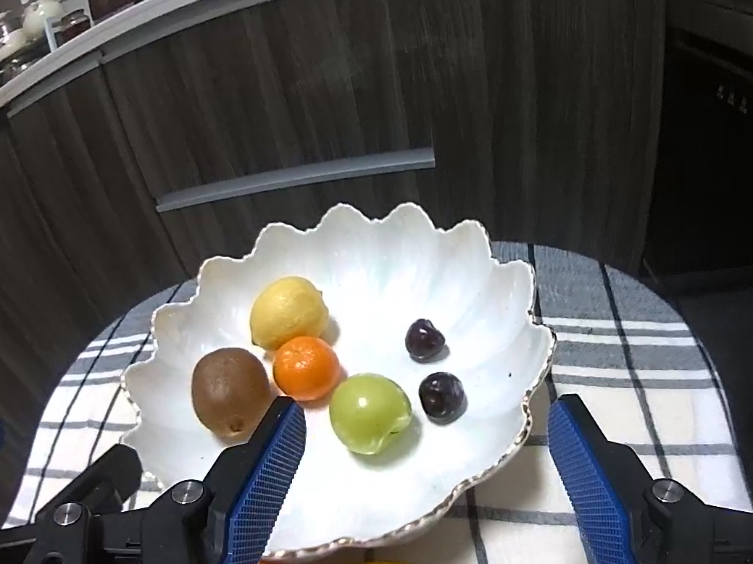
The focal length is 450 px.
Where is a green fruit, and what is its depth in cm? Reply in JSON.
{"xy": [368, 405], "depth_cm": 23.7}
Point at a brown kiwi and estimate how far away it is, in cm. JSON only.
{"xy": [231, 385], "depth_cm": 26.2}
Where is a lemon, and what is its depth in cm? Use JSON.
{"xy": [288, 310], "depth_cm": 30.7}
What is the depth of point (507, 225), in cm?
84.8
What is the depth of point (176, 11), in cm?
55.9
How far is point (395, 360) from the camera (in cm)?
32.3
